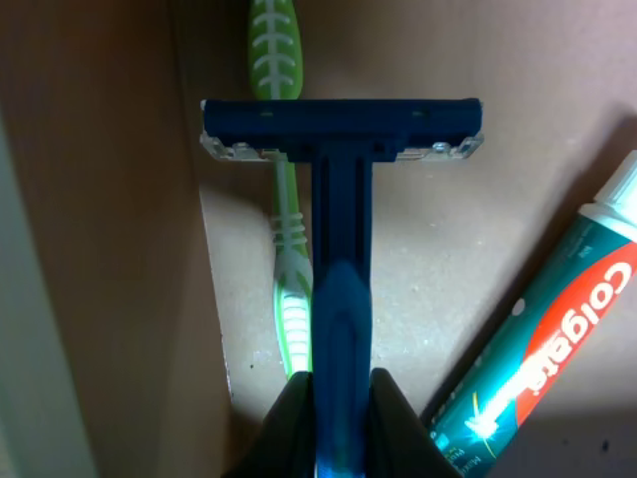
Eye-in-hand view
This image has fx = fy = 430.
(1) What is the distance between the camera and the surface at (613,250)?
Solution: 11.9 centimeters
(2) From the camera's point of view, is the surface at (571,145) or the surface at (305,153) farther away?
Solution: the surface at (571,145)
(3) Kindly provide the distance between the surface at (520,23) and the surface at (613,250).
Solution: 6.9 centimeters
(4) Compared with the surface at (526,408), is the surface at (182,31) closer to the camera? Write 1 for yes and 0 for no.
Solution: 1
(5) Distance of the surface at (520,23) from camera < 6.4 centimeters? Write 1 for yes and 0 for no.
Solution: 0
